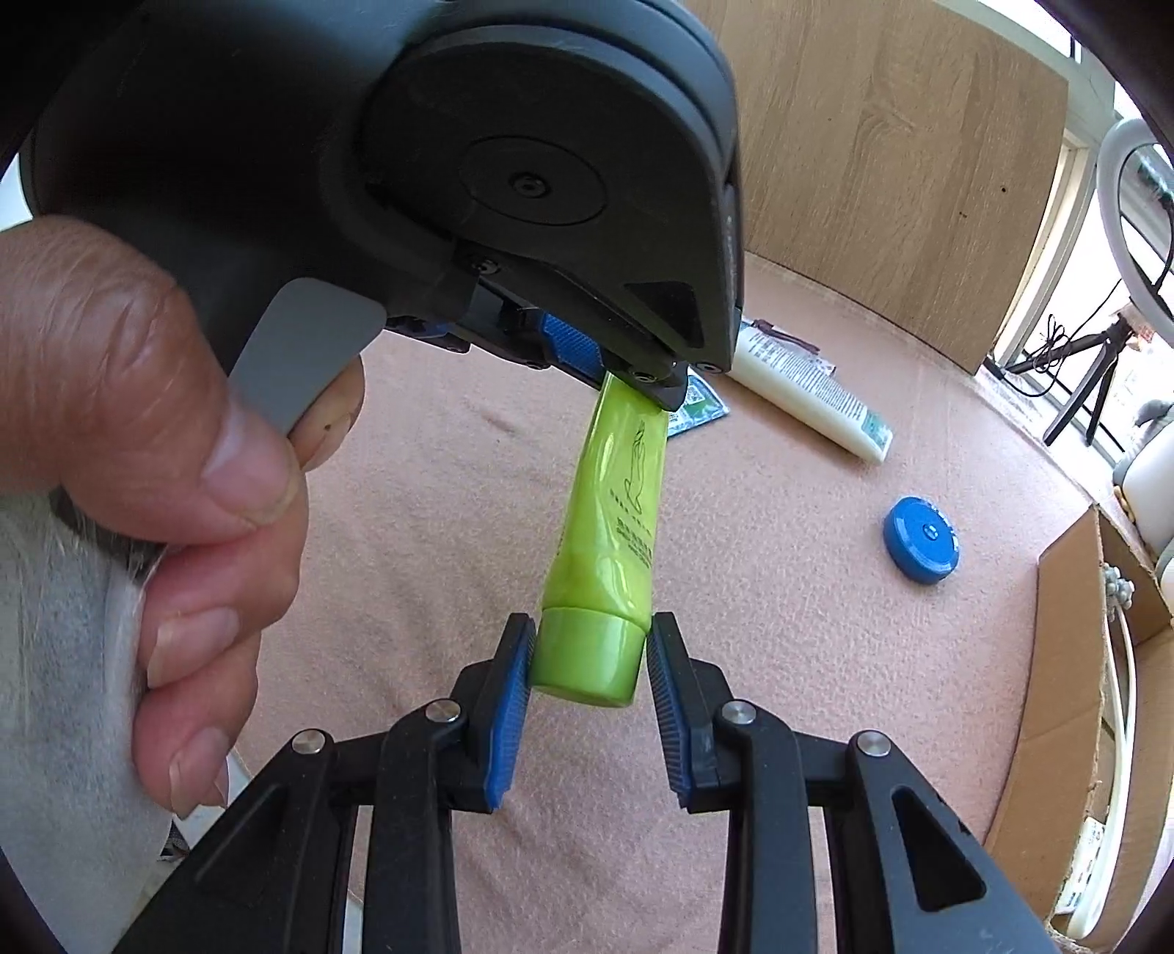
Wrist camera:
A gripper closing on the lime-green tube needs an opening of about 2.4 cm.
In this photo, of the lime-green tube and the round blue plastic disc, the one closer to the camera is the lime-green tube.
